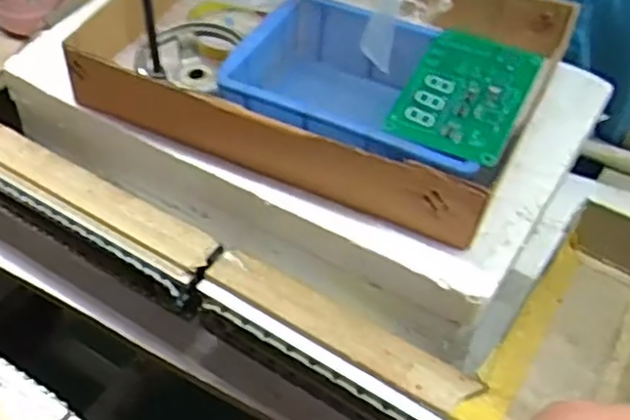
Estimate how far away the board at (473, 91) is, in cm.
47.3
